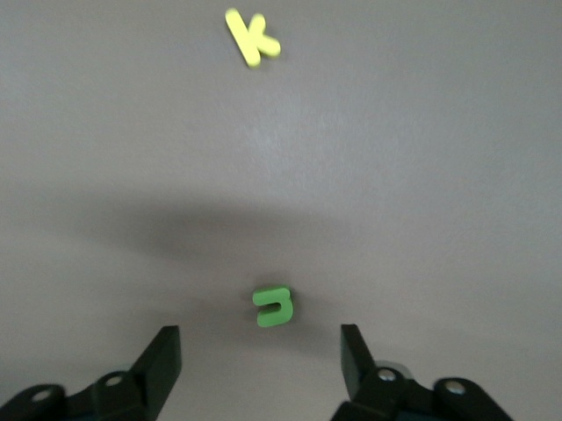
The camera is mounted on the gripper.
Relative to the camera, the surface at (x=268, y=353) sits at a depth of 22.4 cm.
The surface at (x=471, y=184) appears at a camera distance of 22.0 cm.
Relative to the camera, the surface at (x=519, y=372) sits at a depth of 23.3 cm.
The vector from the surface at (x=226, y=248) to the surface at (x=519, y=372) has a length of 21.9 cm.
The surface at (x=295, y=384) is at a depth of 22.7 cm.
